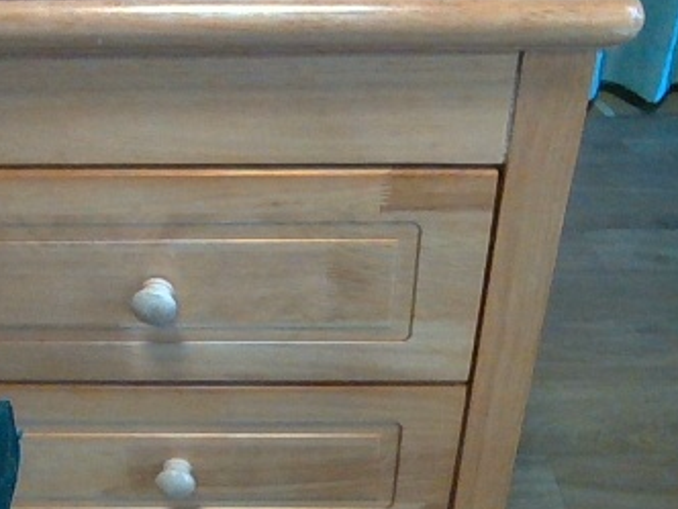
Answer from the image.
Depth estimate for point (23, 86), please. Measure in metres. Format: JSON
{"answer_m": 0.392}
How far into the scene is the round light knob near (158, 301), counting from the camera? Measure in metres. Format: JSON
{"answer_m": 0.442}
Which sits in front relative to the camera, point (630, 270) or point (417, 315)? Format: JSON
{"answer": "point (417, 315)"}
Could you check which is nearer to the camera, point (368, 156) or point (621, 268)? Format: JSON
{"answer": "point (368, 156)"}
What's the z-distance of point (274, 109) from the camera? Measure in metres. Format: JSON
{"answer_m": 0.408}
Estimate, in the real 3D scene, the distance from the round light knob near (158, 301) to point (274, 109). Measure in metres. Format: JSON
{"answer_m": 0.124}
